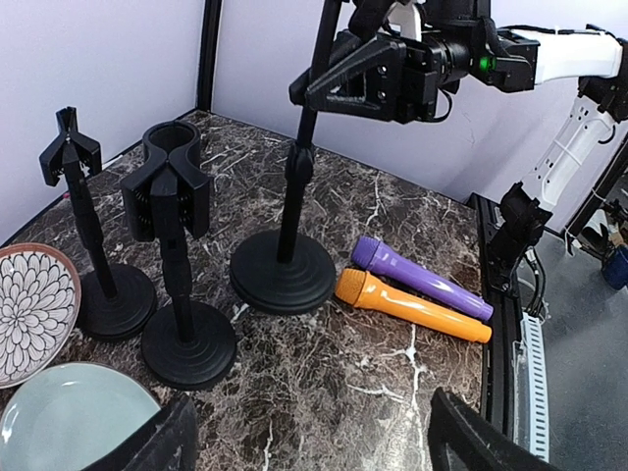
Is the purple microphone at (374, 255) farther than 20 cm from the gripper's fingertips by straight-line distance? (Y/N) Answer: Y
Taking the clip stand at (119, 296) as reference, does the purple microphone at (374, 255) lie to the right or left of it in the picture? Answer: right
Would the gripper fingertips overshoot the clip stand at (119, 296) given a forward move of 11 cm? (Y/N) Answer: N
